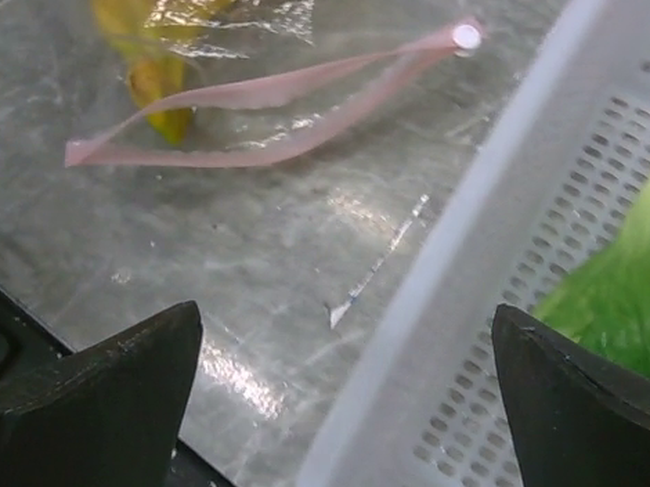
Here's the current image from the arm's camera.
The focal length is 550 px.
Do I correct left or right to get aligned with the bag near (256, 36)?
Left.

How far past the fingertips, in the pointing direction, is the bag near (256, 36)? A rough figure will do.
10in.

